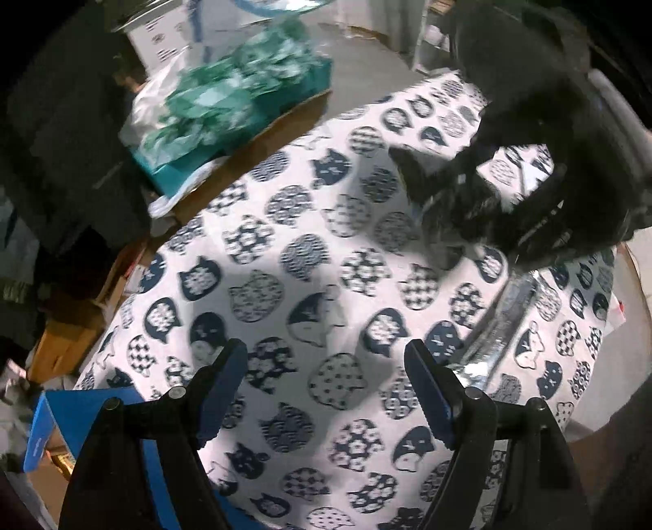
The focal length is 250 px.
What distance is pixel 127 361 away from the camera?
16.8cm

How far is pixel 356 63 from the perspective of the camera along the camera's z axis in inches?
33.54

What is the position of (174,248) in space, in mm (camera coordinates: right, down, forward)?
(-127, -22, 184)

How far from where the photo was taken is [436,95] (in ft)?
0.81

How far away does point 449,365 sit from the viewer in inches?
6.92

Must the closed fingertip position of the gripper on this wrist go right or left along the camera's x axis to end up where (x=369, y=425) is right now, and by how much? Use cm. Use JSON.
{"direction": "right", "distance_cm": 3.3}

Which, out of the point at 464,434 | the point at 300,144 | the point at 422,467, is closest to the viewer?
the point at 464,434

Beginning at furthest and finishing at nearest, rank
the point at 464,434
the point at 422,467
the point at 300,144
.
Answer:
1. the point at 300,144
2. the point at 422,467
3. the point at 464,434

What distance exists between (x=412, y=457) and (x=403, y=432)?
0.99 inches

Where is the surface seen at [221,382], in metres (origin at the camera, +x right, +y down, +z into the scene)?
(-0.040, 0.042, 0.084)

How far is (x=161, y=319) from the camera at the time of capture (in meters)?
0.17

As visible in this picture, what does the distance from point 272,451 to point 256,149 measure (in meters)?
0.37

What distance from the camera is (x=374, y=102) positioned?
0.23m

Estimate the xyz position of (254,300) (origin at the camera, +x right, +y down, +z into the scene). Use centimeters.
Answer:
(-5.2, 1.9, 18.1)

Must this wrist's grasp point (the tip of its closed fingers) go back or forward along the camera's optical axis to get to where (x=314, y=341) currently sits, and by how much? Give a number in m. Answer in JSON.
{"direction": "forward", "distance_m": 0.045}

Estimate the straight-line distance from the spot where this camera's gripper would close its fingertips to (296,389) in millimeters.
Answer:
57

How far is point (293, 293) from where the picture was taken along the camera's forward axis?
0.19m

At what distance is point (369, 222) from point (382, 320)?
0.276 feet

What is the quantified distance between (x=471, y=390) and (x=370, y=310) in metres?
0.12

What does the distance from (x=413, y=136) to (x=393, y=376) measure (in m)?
0.24

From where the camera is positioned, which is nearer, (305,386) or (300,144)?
(305,386)

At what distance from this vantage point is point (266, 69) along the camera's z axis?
0.746 feet

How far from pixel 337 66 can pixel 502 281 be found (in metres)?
1.16

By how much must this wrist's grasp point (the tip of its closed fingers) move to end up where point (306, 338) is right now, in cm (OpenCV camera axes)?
(-1.3, 1.1, 4.5)

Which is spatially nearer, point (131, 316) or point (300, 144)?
point (131, 316)

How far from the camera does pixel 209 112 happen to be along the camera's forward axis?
0.655ft
